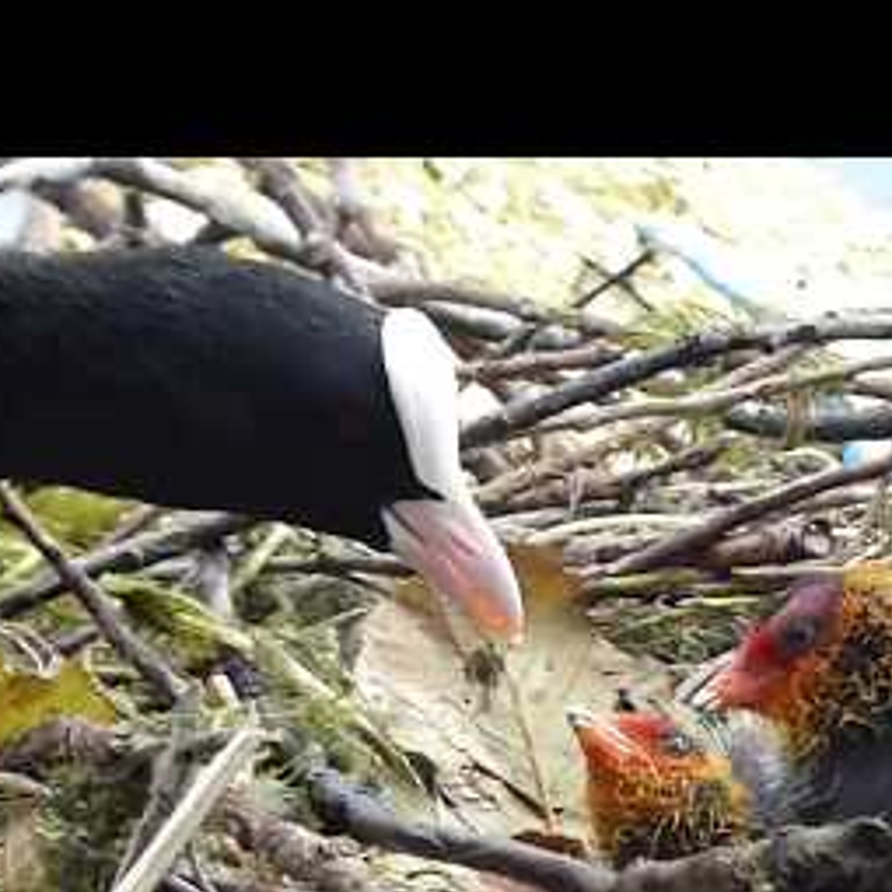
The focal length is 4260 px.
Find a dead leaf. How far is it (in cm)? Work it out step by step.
Position in the image: (498, 697)
Edges: (362, 641), (669, 704)
Span in the image = √((669 - 362)² + (704 - 641)²) = 313 px
Real span ≈ 5.1 cm
Depth = focal length × real span / span in the image = 4260 × 5.1 / 313 = 69.4 cm
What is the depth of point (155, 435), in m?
0.747
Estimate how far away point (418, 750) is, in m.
0.681
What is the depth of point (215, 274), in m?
0.733
